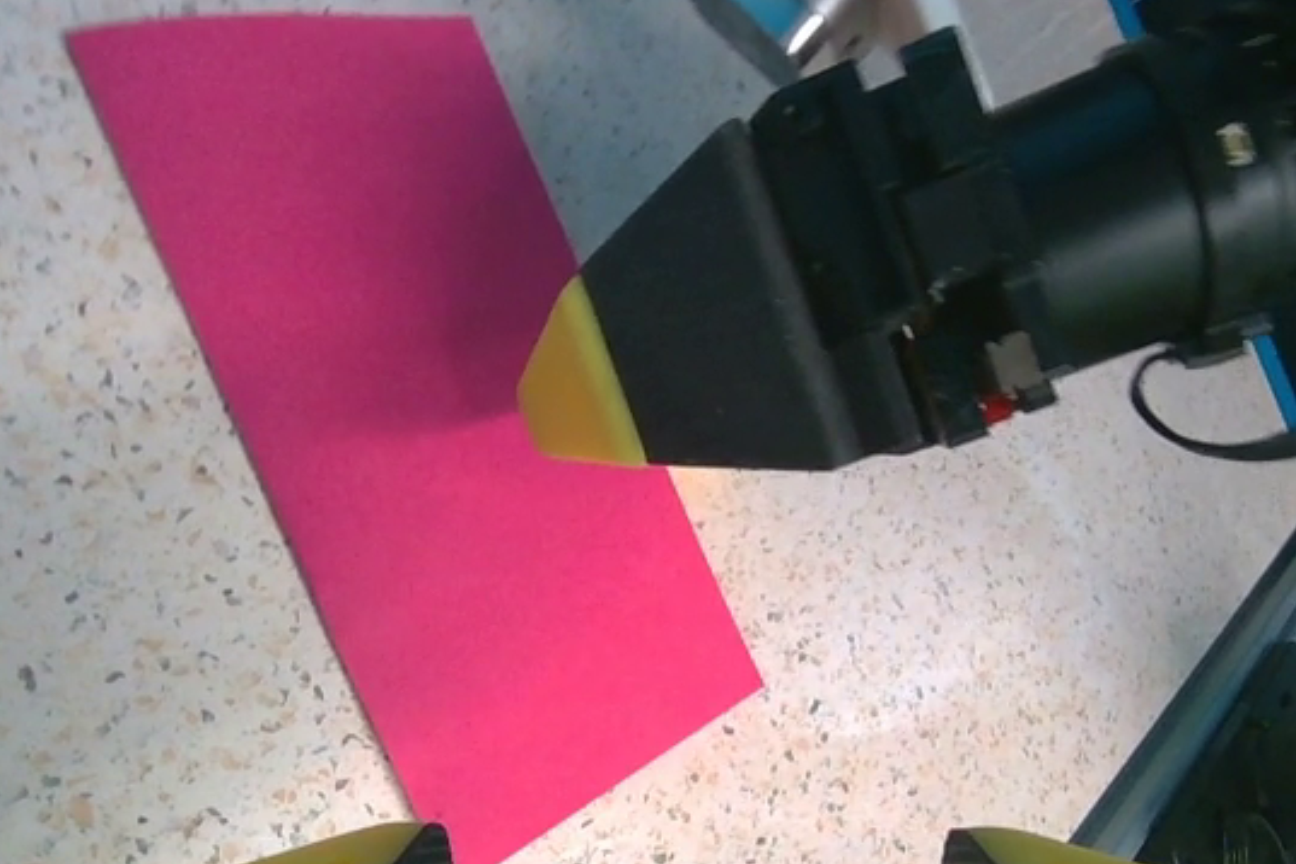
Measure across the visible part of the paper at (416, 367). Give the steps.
Real size ≈ 19.9 cm
Opposite edges: (261, 17), (605, 791)
Apparent size = sqrt((605 - 261)^2 + (791 - 17)^2) = 847 px
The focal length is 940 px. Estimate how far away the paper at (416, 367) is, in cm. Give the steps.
Depth = focal length * real size / apparent size = 940 * 19.9 / 847 = 22.1 cm
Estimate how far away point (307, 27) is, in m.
0.23
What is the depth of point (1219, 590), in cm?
46.9
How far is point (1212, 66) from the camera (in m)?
0.17
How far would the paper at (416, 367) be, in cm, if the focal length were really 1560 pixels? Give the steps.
Depth = focal length * real size / apparent size = 1560 * 19.9 / 847 = 36.7 cm
